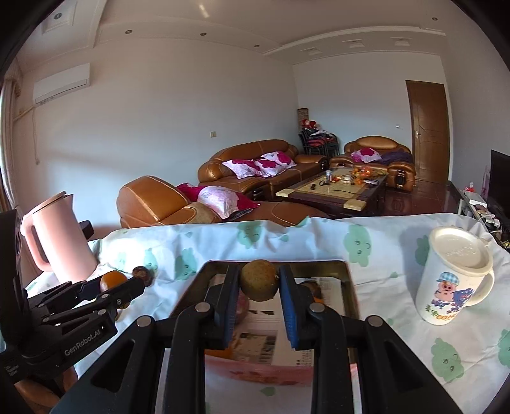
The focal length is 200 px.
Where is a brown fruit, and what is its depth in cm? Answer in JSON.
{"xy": [258, 279], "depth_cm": 11.0}
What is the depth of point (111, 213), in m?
1.850
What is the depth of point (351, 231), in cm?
27.2
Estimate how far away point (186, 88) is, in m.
2.177
